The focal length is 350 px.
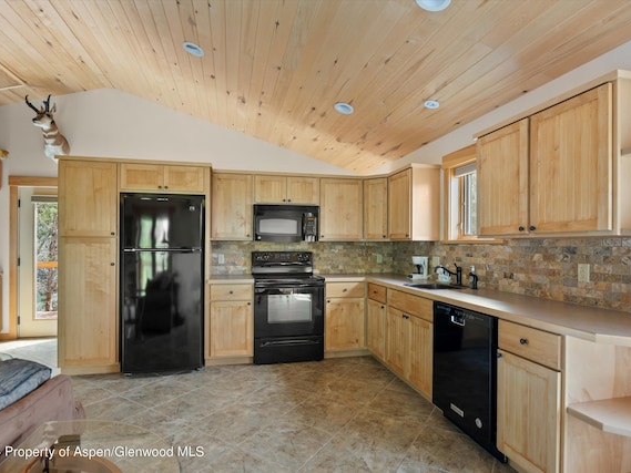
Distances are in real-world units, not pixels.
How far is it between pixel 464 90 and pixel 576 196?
3.73 ft

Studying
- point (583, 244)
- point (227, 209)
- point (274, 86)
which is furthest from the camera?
point (227, 209)

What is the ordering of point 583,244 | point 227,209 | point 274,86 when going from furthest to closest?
point 227,209 > point 274,86 > point 583,244

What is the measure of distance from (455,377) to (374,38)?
7.51 ft

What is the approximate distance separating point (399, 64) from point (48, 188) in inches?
190

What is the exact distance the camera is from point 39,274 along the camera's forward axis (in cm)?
481

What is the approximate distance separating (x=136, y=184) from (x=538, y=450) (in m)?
3.81

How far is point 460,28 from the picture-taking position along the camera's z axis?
1.91m

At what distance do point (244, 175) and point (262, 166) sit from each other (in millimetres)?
597

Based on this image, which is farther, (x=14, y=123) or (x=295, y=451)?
(x=14, y=123)

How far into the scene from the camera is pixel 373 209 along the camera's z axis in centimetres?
431

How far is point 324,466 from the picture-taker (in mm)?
2088

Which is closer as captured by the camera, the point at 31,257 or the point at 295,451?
the point at 295,451

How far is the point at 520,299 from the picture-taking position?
240cm

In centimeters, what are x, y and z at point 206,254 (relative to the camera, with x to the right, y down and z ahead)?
(-114, 18, 366)

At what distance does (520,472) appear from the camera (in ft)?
6.50

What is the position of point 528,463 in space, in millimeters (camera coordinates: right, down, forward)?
(1111, 1187, 1836)

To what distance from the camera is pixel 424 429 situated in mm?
2504

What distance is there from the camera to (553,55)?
2038 mm

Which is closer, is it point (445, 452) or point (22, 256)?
point (445, 452)

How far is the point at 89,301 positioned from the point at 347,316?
2683mm

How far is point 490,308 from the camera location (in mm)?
2102

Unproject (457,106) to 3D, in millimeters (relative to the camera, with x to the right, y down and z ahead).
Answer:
(1138, -1041, 2818)
